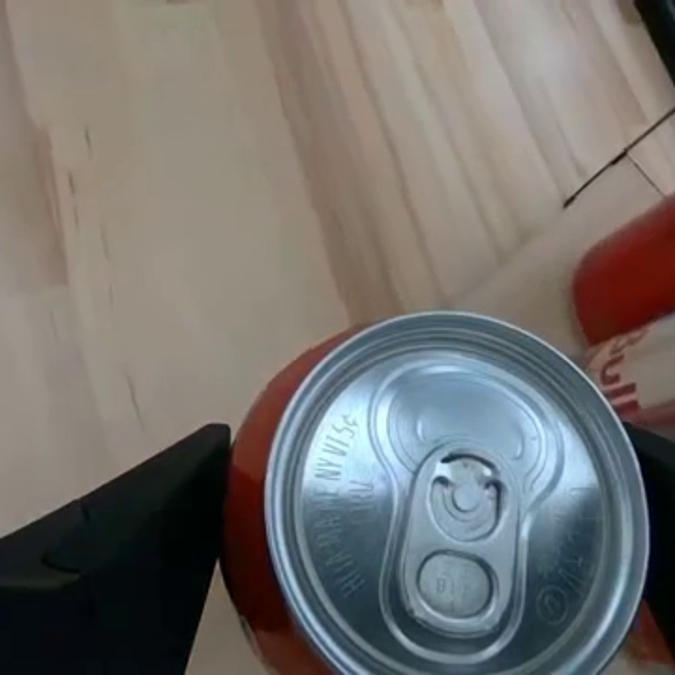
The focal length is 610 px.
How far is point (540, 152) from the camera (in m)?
0.348
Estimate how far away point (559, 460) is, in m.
0.086
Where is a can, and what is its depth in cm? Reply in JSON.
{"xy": [435, 552], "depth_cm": 7.8}
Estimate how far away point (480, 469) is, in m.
0.083
